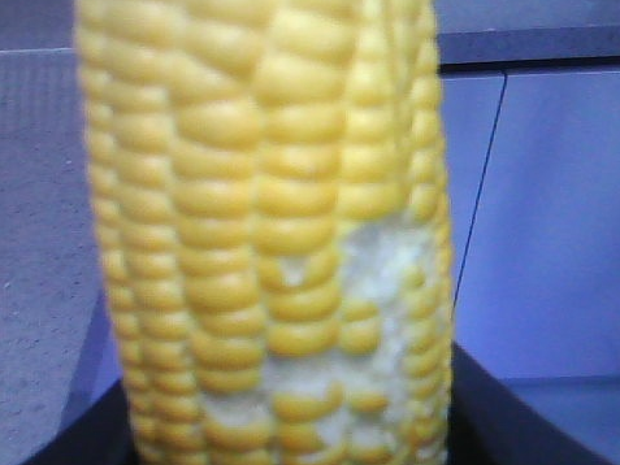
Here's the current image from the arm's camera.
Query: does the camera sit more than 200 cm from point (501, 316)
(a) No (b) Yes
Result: (a) No
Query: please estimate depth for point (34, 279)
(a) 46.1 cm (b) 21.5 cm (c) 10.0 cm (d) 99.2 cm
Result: (a) 46.1 cm
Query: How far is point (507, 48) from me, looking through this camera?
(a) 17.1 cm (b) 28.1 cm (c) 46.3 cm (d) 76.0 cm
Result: (d) 76.0 cm
